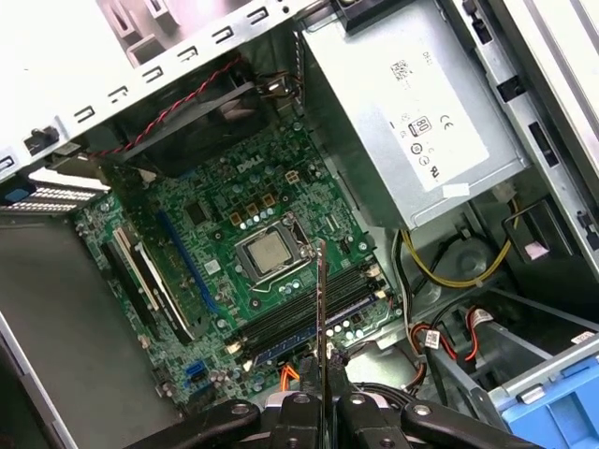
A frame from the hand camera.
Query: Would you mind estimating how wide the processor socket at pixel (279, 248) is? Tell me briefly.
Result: Approximately 6.7 cm.
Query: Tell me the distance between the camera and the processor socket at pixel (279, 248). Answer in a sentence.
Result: I'd say 35.5 cm.
